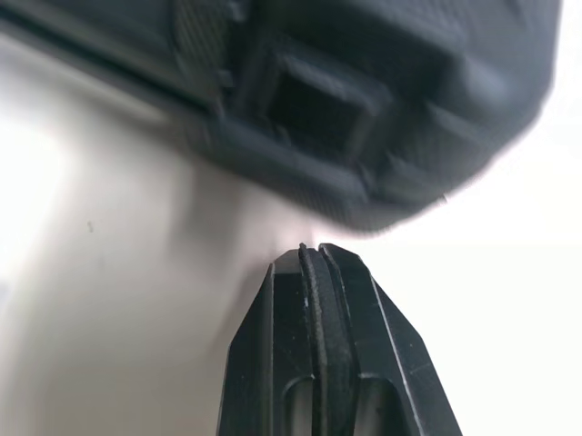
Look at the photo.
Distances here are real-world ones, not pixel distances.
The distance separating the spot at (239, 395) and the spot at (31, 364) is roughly 53 mm.
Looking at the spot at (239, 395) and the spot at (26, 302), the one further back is the spot at (26, 302).
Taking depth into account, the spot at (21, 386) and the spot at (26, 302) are 17 mm apart.
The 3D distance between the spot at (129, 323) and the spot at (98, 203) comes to 31 mm.
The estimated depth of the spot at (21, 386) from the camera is 75 mm.
